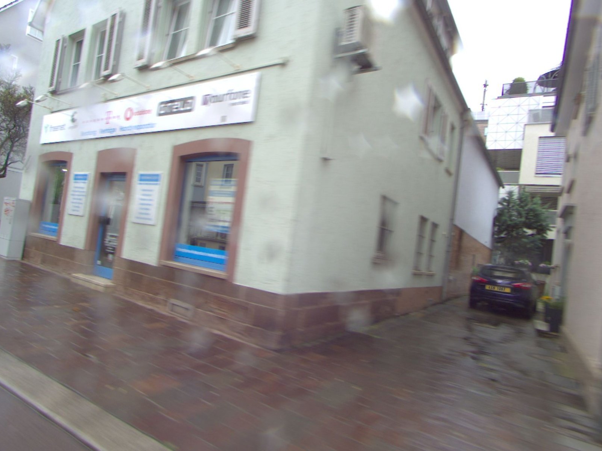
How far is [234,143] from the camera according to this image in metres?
5.53

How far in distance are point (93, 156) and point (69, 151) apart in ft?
3.54

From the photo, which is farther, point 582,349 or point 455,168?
point 455,168

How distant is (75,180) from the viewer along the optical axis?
7.99m

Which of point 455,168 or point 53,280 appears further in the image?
point 455,168

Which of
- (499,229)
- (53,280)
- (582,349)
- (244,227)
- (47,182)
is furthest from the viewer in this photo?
(499,229)

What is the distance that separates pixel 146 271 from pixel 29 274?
3888 millimetres

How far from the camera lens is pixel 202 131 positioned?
5.92 meters

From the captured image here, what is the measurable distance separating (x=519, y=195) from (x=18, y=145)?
2845 centimetres

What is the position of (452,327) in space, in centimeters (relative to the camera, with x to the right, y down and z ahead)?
(345, 223, 853)

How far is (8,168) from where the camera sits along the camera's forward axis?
18660 millimetres

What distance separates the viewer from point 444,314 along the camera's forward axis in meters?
10.3

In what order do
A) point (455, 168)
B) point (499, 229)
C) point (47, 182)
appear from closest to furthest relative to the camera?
point (47, 182), point (455, 168), point (499, 229)

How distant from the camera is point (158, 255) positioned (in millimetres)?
6181

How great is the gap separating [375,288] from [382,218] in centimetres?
136

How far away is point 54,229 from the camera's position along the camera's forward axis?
28.5ft

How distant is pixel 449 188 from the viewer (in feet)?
38.9

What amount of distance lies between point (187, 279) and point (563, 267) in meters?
9.83

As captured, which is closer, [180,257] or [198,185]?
[180,257]

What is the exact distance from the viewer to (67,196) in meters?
8.17

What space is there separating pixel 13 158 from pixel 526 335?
23266 millimetres

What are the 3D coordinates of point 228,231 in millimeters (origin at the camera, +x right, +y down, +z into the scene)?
(-1172, 97, 5957)

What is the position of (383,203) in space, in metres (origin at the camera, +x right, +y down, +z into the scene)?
(1.67, -0.43, 7.61)
